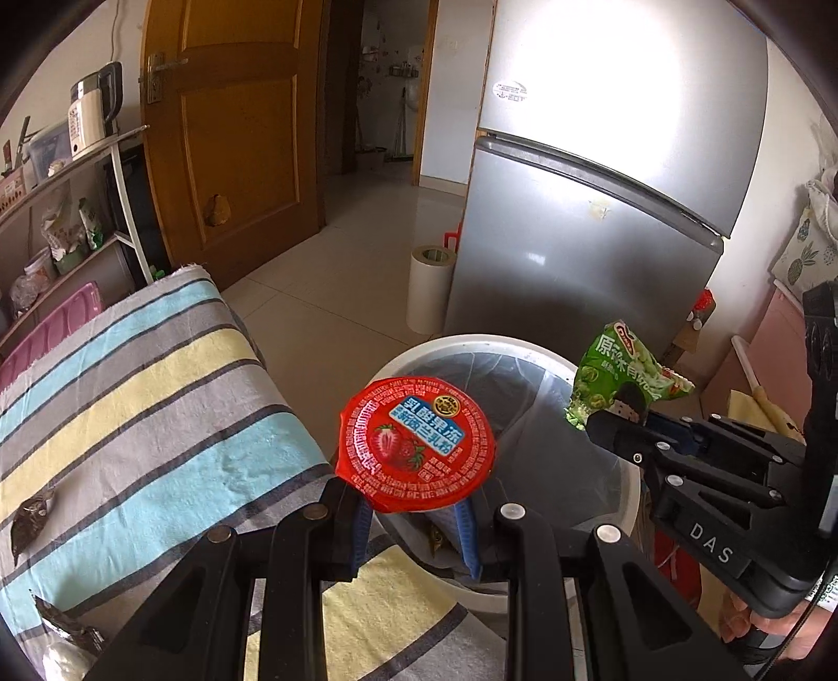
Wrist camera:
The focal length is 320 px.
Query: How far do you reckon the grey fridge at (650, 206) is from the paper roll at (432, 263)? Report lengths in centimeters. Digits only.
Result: 56.6
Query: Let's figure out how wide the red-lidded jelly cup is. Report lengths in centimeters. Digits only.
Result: 4.4
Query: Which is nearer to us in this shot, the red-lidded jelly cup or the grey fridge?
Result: red-lidded jelly cup
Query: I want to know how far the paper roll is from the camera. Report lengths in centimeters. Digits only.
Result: 82.3
